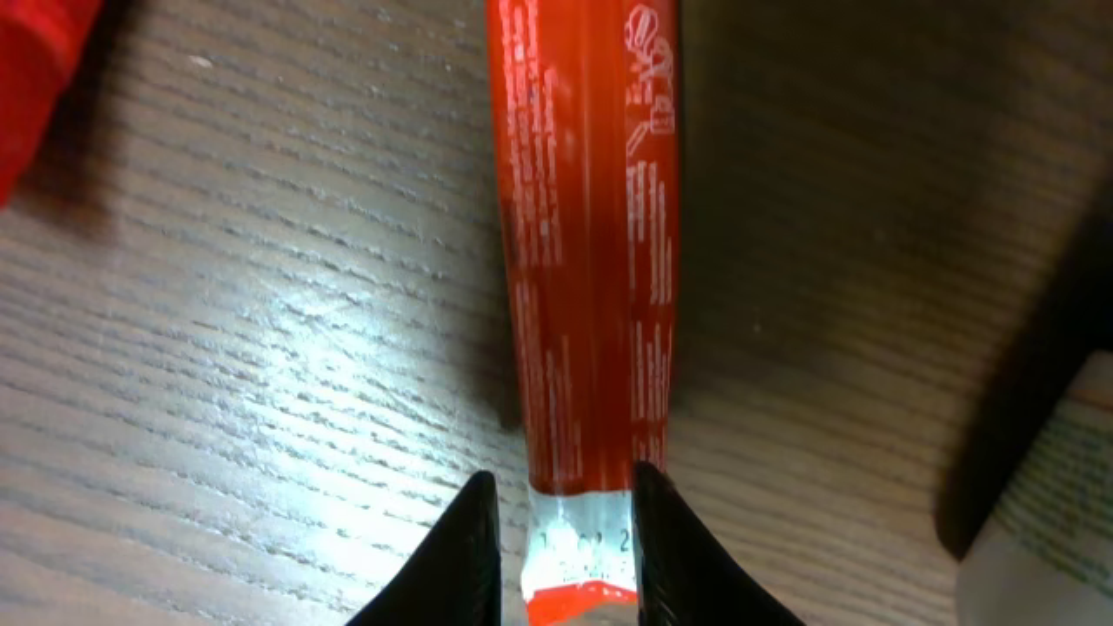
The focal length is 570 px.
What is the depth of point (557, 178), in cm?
8.7
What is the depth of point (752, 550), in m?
0.121
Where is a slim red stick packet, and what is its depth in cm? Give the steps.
Position in the image: (588, 244)
Edges: (511, 313), (673, 308)
Span in pixels = √((673 − 511)² + (313 − 308)²) = 162 px
Physical span ≈ 2.7 cm
Distance from the camera = focal length × physical span ÷ span in pixels = 570 × 2.7 ÷ 162 = 9.5 cm
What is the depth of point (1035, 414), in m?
0.117
